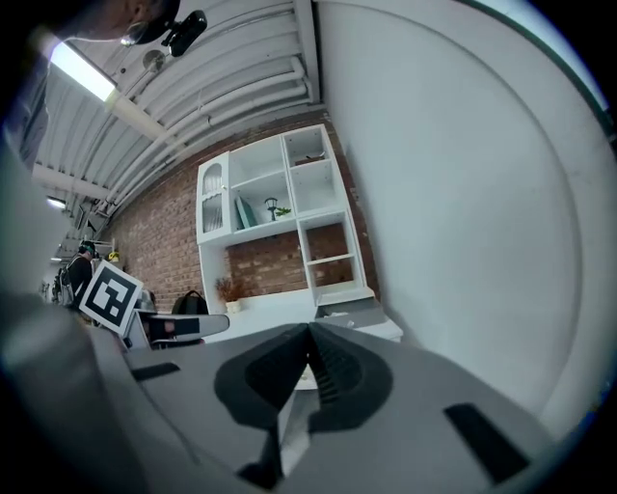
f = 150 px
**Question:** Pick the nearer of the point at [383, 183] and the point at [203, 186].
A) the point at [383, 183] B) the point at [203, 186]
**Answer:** A) the point at [383, 183]

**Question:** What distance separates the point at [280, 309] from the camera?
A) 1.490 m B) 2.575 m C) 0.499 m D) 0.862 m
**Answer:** D) 0.862 m

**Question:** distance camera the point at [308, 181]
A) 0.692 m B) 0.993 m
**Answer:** B) 0.993 m

